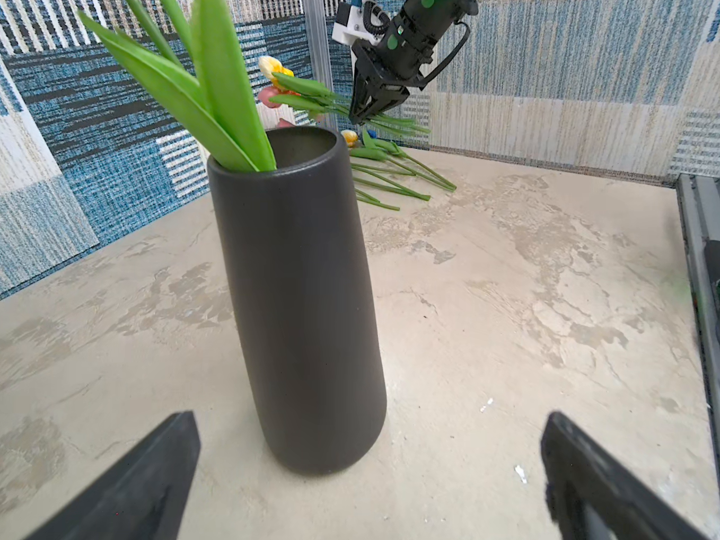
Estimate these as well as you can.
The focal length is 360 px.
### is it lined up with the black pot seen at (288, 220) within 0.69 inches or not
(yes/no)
no

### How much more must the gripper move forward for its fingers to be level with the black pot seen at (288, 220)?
About 0.089 meters, forward only.

